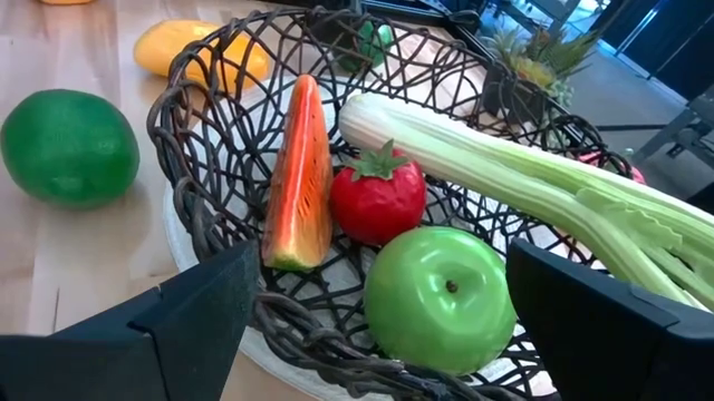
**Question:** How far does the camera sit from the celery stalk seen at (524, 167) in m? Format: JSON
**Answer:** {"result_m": 0.221}

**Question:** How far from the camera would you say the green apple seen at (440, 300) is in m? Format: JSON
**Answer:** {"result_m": 0.181}

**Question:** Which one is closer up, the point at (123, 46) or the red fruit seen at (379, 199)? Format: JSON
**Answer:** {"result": "red fruit seen at (379, 199)"}

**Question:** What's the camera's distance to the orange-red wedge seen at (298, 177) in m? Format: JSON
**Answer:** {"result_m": 0.213}

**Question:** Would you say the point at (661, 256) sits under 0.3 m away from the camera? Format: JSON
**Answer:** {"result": true}

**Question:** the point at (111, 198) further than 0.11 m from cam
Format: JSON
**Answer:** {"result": true}

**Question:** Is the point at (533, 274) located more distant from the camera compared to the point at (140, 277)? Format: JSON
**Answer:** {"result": false}

